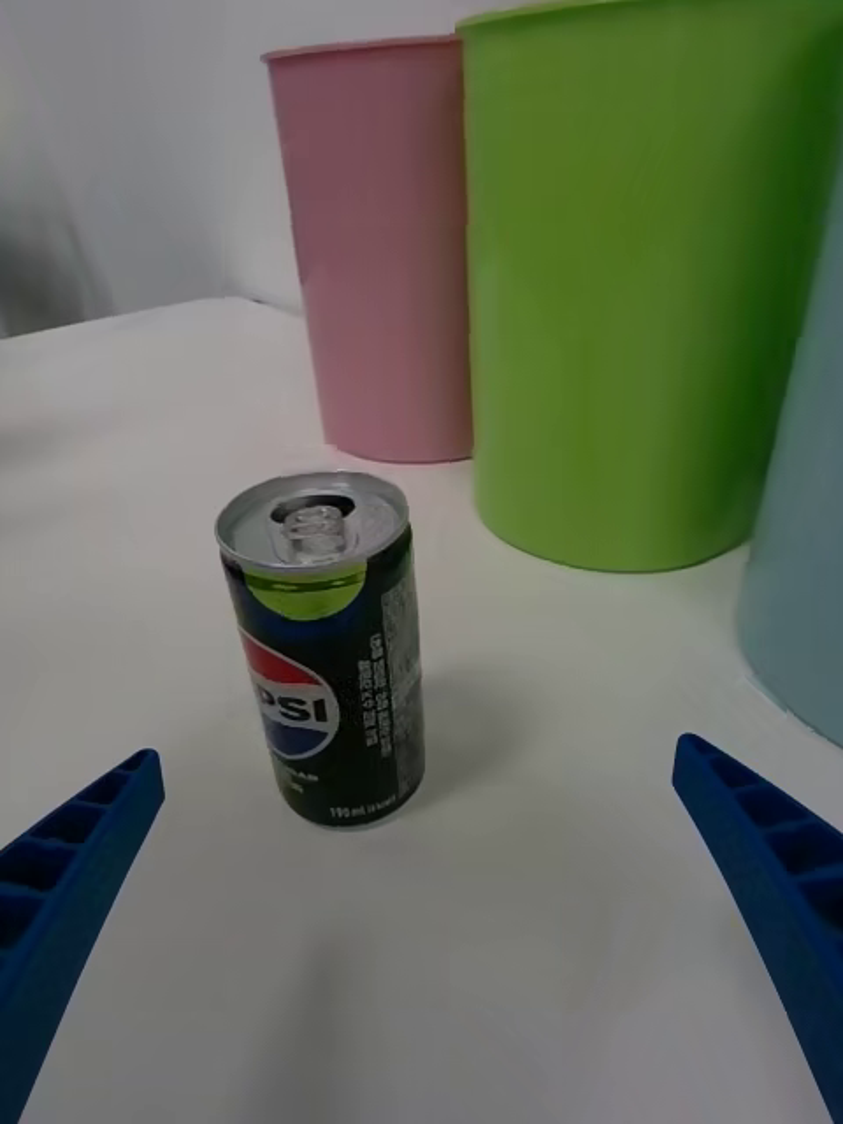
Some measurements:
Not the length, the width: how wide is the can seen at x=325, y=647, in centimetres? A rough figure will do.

5 centimetres

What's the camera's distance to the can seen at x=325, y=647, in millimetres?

179 millimetres

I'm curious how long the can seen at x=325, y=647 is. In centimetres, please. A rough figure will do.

11 centimetres

